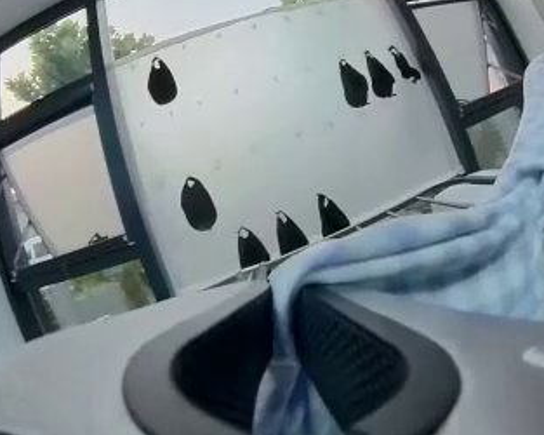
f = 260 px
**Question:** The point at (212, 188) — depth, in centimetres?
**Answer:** About 122.9cm.

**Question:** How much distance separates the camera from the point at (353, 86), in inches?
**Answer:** About 47.7in.

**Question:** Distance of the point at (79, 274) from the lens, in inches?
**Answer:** About 45.7in.

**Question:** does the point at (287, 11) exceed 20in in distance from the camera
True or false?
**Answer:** True.

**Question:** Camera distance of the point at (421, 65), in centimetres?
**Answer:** About 118.6cm.

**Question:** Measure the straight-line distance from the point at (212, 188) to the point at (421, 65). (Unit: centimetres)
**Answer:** About 132.7cm.

